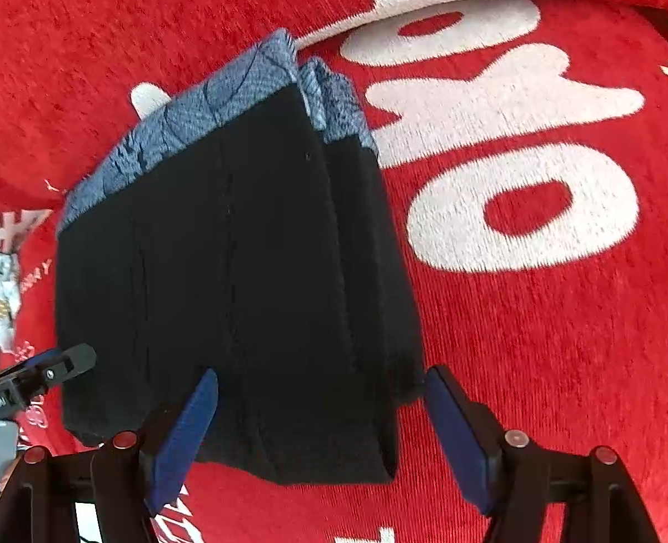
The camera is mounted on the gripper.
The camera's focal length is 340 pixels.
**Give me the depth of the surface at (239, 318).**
137 millimeters

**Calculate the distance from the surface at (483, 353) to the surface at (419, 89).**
146 millimeters

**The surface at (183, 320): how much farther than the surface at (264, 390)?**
21 millimeters

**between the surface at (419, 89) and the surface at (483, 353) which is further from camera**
The surface at (419, 89)

